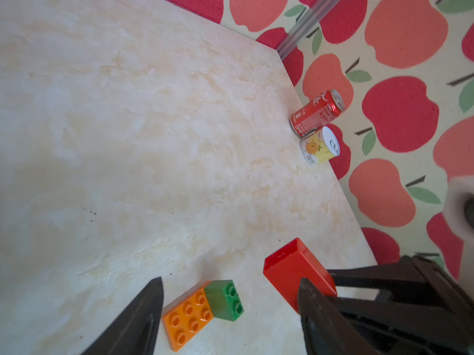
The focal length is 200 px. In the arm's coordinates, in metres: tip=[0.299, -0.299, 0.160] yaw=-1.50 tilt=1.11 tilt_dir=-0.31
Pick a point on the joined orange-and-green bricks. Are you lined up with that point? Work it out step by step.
Joined orange-and-green bricks: pixel (196, 311)
Going straight down, the gripper lands at: (142, 290)
Offset right in the image ≈ 0.058 m
Offset up in the image ≈ -0.019 m
Image right, in the arm's axes = (cos(yaw), sin(yaw)) = (cos(-1.50), sin(-1.50)) = (0.071, -0.997)
Image up, in the arm's axes = (-sin(yaw), cos(yaw)) = (0.997, 0.071)
Move = offset right · image right + offset up · image up = 0.058 · (0.071, -0.997) + (-0.019) · (0.997, 0.071) = (-0.015, -0.059) m
Goal = tip + move = (0.299, -0.299) + (-0.015, -0.059) = (0.284, -0.358) m
Length of the move = √((-0.015)² + (-0.059)²) = 0.061 m
Lined up (within 0.02 m)? 0.061 ≥ 0.02, so no
